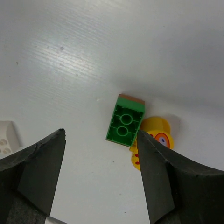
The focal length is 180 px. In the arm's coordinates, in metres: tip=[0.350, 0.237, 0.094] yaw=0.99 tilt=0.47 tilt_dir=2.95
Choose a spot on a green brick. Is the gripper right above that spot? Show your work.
Green brick: pixel (125, 122)
Going straight down, the gripper lands at: (115, 99)
Offset right in the image ≈ 0.015 m
Offset up in the image ≈ -0.016 m
Image right, in the arm's axes = (cos(yaw), sin(yaw)) = (cos(0.99), sin(0.99)) = (0.549, 0.836)
Image up, in the arm's axes = (-sin(yaw), cos(yaw)) = (-0.836, 0.549)
Move = offset right × image right + offset up × image up = 0.015 × (0.549, 0.836) + (-0.016) × (-0.836, 0.549) = (0.022, 0.004) m
New position = tip + move = (0.350, 0.237) + (0.022, 0.004) = (0.372, 0.241) m
Distance to move = √(0.022² + 0.004²) = 0.022 m
Lined up (within 0.02 m)? 0.022 ≥ 0.02, so no
